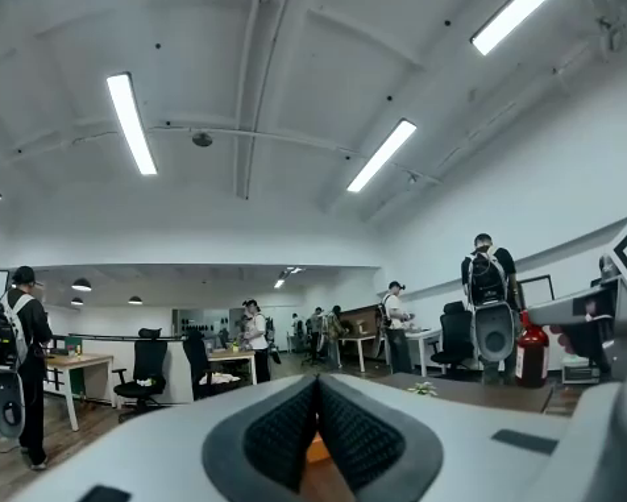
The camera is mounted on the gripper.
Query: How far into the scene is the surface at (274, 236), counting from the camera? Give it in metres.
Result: 3.467 metres
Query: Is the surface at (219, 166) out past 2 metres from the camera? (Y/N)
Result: Y
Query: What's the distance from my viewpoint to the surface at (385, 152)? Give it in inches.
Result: 83.8 inches
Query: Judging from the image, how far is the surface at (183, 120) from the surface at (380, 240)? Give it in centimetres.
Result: 406.2 centimetres
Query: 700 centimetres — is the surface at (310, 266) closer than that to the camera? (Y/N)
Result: Y
